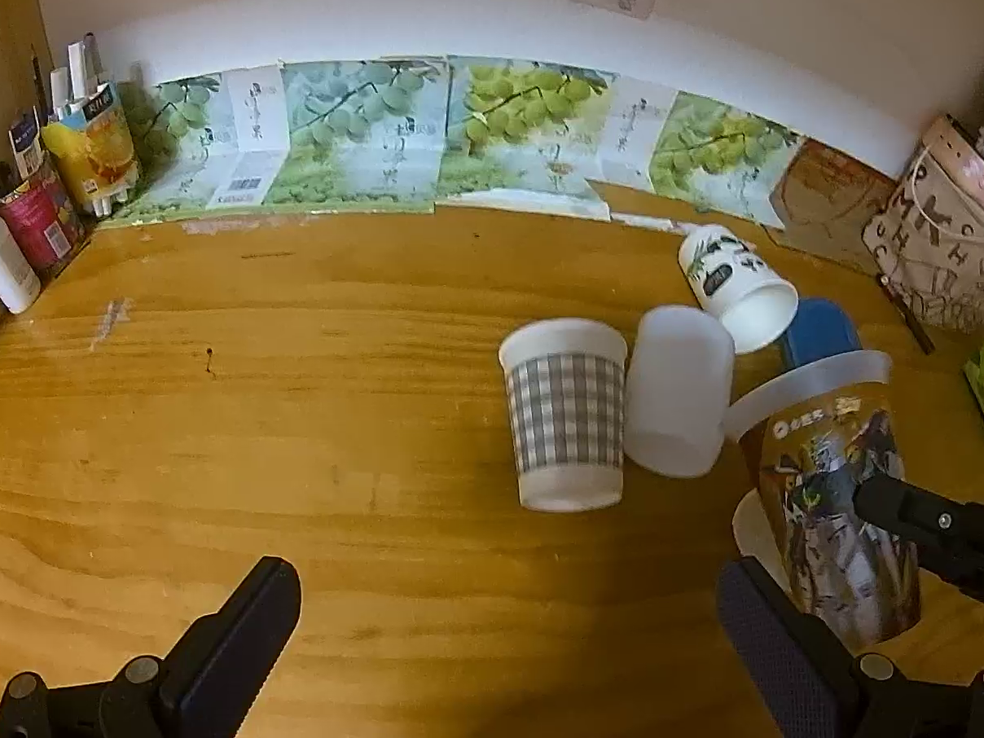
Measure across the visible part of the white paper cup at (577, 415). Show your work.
Physical span ≈ 5.8 cm
Opposite edges: (509, 415), (624, 415)
Apparent span = 624 - 509 = 115 px
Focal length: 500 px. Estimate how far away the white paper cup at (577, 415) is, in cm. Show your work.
Depth = focal length × physical span / apparent span = 500 × 5.8 / 115 = 25.2 cm
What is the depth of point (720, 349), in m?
0.280
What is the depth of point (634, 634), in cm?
24.2
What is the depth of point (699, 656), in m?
0.238
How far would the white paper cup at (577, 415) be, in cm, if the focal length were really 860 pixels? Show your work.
Depth = focal length × physical span / apparent span = 860 × 5.8 / 115 = 43.4 cm
